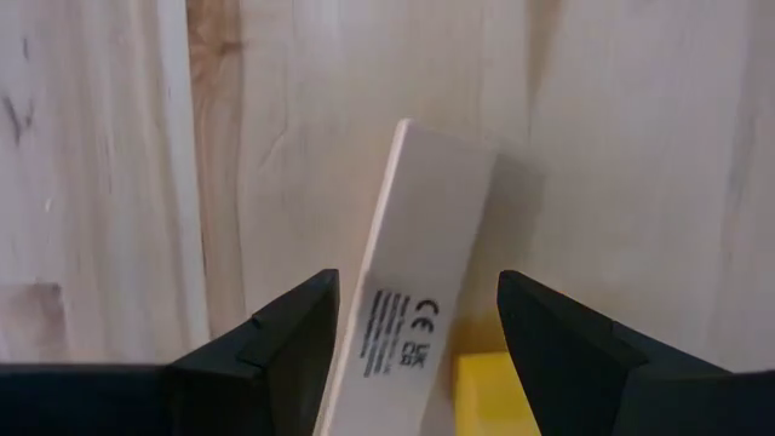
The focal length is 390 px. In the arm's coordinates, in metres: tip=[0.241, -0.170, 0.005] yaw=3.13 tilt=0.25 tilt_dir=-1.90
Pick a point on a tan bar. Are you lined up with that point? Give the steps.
Tan bar: pixel (423, 302)
Where the gripper would land: (422, 283)
Offset right in the picture ~ 0.000 m
Offset up in the picture ~ -0.006 m
Picture right, in the arm's axes = (cos(yaw), sin(yaw)) = (cos(3.13), sin(3.13)) = (-1.000, 0.012)
Picture up, in the arm's axes = (-sin(yaw), cos(yaw)) = (-0.012, -1.000)
Move = offset right * picture right + offset up * picture up = 0.000 * (-1.000, 0.012) + (-0.006) * (-0.012, -1.000) = (0.000, 0.006) m
New position = tip + move = (0.241, -0.170) + (0.000, 0.006) = (0.241, -0.164) m
Distance to move = sqrt(0.000**2 + 0.006**2) = 0.006 m
Lined up (within 0.02 m)? 0.006 < 0.02, so yes
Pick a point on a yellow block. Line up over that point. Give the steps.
Yellow block: pixel (495, 394)
Where the gripper would land: (422, 283)
Offset right in the picture ~ 0.019 m
Offset up in the picture ~ -0.030 m
Picture right, in the arm's axes = (cos(yaw), sin(yaw)) = (cos(3.13), sin(3.13)) = (-1.000, 0.012)
Picture up, in the arm's axes = (-sin(yaw), cos(yaw)) = (-0.012, -1.000)
Move = offset right * picture right + offset up * picture up = 0.019 * (-1.000, 0.012) + (-0.030) * (-0.012, -1.000) = (-0.019, 0.030) m
New position = tip + move = (0.241, -0.170) + (-0.019, 0.030) = (0.222, -0.140) m
Distance to move = sqrt((-0.019)**2 + 0.030**2) = 0.036 m
Lined up to begin with (within 0.02 m)? 0.036 >= 0.02, so no
